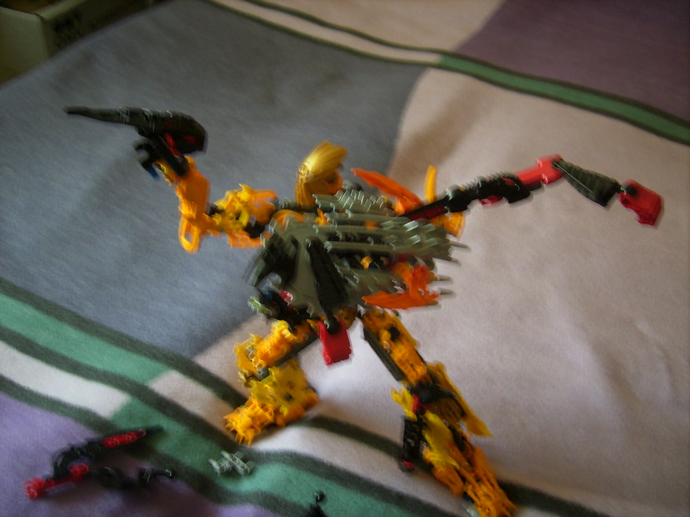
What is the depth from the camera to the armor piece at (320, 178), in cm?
46.5
